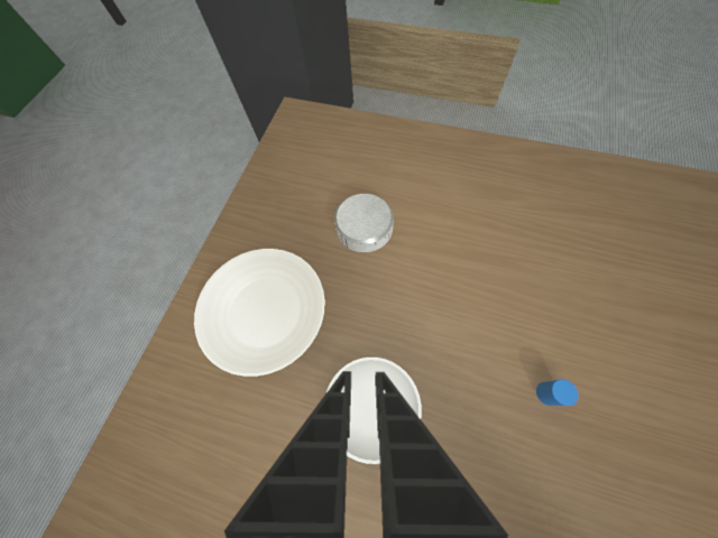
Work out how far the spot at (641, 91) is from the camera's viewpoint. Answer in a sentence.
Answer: The spot at (641, 91) sits 1691 millimeters from the camera.
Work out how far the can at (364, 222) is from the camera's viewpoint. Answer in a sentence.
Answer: The can at (364, 222) sits 443 millimeters from the camera.
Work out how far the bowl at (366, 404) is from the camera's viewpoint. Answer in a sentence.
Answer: The bowl at (366, 404) sits 379 millimeters from the camera.
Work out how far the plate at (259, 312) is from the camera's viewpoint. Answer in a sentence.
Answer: The plate at (259, 312) sits 432 millimeters from the camera.
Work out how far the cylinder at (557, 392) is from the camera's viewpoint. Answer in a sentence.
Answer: The cylinder at (557, 392) sits 340 millimeters from the camera.
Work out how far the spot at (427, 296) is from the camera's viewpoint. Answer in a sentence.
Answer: The spot at (427, 296) sits 432 millimeters from the camera.
